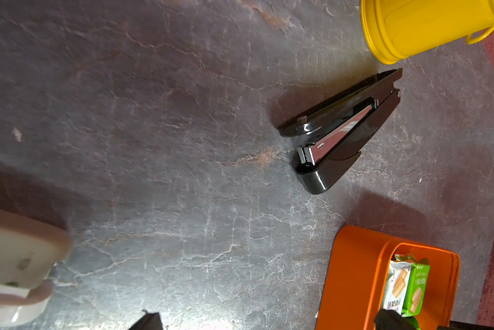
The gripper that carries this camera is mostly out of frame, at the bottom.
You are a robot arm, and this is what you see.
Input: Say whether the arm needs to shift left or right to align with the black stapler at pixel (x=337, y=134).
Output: Right.
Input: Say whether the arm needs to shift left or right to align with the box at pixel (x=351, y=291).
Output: Right.
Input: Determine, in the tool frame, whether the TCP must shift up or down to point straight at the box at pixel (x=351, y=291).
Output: Down.
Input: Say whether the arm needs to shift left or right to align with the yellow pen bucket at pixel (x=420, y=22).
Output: Right.
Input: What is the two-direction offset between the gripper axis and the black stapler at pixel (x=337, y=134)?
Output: 6 cm to the right, 4 cm up.
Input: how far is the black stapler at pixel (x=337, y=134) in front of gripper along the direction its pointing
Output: 14 cm.
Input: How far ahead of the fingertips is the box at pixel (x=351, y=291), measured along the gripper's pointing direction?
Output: 9 cm.
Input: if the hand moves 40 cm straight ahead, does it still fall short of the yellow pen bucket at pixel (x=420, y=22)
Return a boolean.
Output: False
